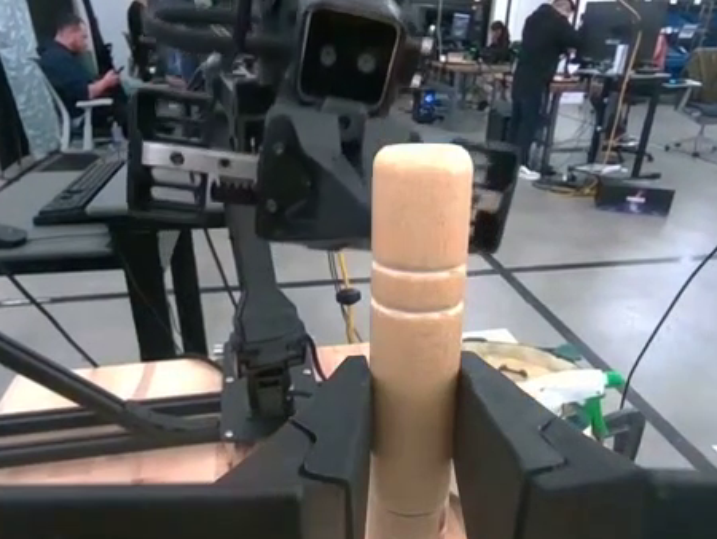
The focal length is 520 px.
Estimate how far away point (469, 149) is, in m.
0.251
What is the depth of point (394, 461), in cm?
9.6
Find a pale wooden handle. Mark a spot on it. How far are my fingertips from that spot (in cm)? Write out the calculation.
Where the fingertips would meet: pixel (405, 376), depth ≈ 10.9 cm
Pale wooden handle: pixel (421, 171), depth ≈ 8.1 cm
Ahead = object depth - fingertip depth = 8.1 - 10.9 = -2.8 cm
Right of the fingertips ≈ 0.0 cm
Down from the fingertips ≈ -3.7 cm
Straight-line distance = √(ahead² + right² + down²) = √((-2.8)² + 0.0² + (-3.7)²) = 4.6 cm
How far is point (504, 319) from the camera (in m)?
2.616
